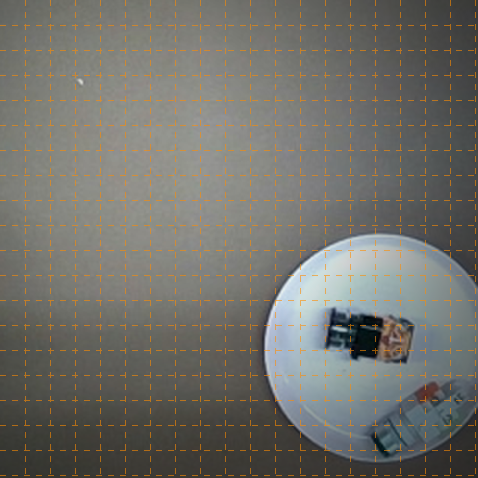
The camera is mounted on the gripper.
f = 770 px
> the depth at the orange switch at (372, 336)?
Approx. 600 mm
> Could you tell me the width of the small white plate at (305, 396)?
Approx. 187 mm
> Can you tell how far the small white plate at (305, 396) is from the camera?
Approx. 629 mm
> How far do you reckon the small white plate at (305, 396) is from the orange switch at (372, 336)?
Approx. 80 mm
